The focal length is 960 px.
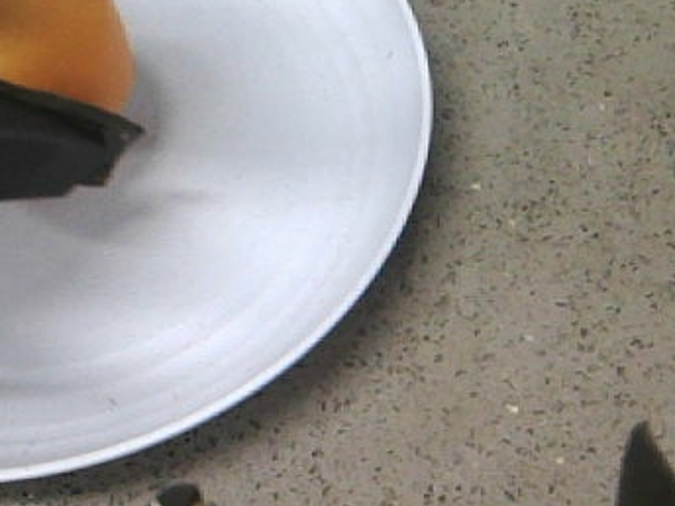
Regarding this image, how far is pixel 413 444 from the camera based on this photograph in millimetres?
257

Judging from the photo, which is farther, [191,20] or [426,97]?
[191,20]

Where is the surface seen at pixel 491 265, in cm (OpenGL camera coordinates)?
(4.6, -0.4, -28.5)

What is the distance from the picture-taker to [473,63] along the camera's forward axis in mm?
325

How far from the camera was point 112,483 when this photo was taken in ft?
0.833

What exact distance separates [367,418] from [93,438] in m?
0.071

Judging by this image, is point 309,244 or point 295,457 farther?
point 309,244

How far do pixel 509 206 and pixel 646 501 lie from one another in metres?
0.201

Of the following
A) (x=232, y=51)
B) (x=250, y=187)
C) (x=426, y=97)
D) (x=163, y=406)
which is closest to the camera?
(x=163, y=406)

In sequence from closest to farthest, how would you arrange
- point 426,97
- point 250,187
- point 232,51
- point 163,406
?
1. point 163,406
2. point 426,97
3. point 250,187
4. point 232,51

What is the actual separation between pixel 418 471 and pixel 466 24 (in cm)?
16.1

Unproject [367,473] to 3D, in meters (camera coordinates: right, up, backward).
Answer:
(0.008, -0.058, -0.253)

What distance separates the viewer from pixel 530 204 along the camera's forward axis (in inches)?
11.65

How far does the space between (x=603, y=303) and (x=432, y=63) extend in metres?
0.102

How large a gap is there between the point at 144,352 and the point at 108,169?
0.168 feet

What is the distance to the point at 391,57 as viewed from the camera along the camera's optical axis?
29.4 centimetres

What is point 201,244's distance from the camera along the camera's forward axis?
288 mm

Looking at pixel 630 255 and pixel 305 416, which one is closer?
pixel 305 416

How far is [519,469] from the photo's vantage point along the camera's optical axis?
25.3cm

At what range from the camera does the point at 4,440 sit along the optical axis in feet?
0.818

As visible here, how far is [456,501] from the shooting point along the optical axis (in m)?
0.249

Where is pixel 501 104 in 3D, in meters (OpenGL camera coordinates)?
(0.054, 0.049, -0.316)

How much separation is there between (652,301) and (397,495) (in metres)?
0.095
